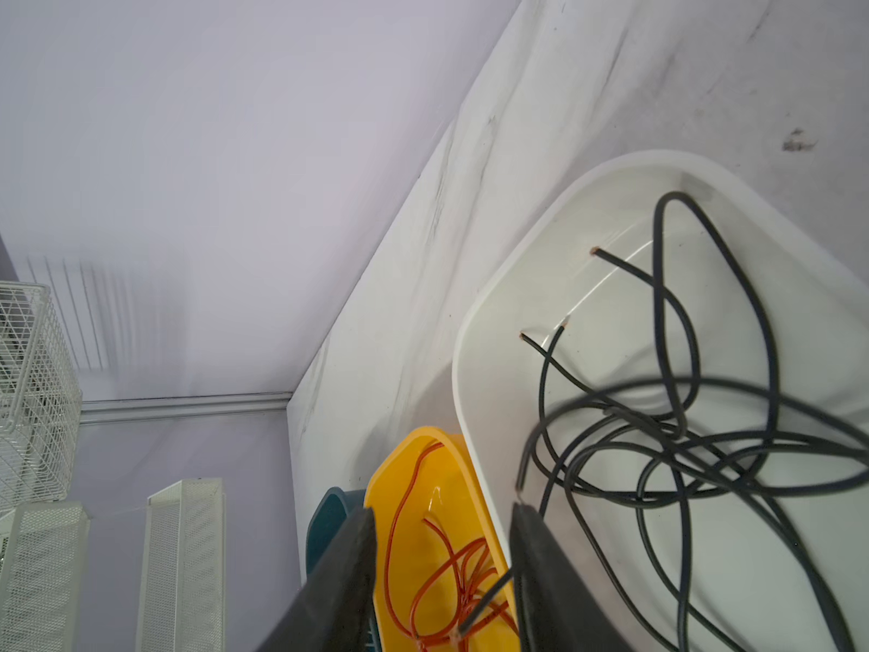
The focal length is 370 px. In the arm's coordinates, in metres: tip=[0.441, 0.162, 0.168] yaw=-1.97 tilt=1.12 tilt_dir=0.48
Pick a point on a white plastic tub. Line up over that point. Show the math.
White plastic tub: at (859, 363)
Where the gripper would land: (685, 455)
Gap right in the picture ~ 0.057 m
Gap up in the picture ~ 0.038 m
Picture right, in the arm's axes = (cos(yaw), sin(yaw)) = (cos(-1.97), sin(-1.97)) = (-0.389, -0.921)
Picture up, in the arm's axes = (-sin(yaw), cos(yaw)) = (0.921, -0.389)
Move = gap right * picture right + gap up * picture up = 0.057 * (-0.389, -0.921) + 0.038 * (0.921, -0.389) = (0.013, -0.067) m
New position = tip + move = (0.441, 0.162) + (0.013, -0.067) = (0.454, 0.095) m
Distance to move = sqrt(0.013**2 + (-0.067)**2) = 0.068 m
Lined up before the move (within 0.02 m)? 0.068 >= 0.02, so no
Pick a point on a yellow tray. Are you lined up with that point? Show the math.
Yellow tray: at (446, 499)
Where the gripper would land: (685, 455)
Gap right in the picture ~ -0.193 m
Gap up in the picture ~ -0.067 m
Picture right, in the arm's axes = (cos(yaw), sin(yaw)) = (cos(-1.97), sin(-1.97)) = (-0.389, -0.921)
Picture up, in the arm's axes = (-sin(yaw), cos(yaw)) = (0.921, -0.389)
Move = gap right * picture right + gap up * picture up = -0.193 * (-0.389, -0.921) + (-0.067) * (0.921, -0.389) = (0.013, 0.204) m
New position = tip + move = (0.441, 0.162) + (0.013, 0.204) = (0.454, 0.366) m
Distance to move = sqrt(0.013**2 + 0.204**2) = 0.204 m
Lined up (within 0.02 m)? 0.204 >= 0.02, so no
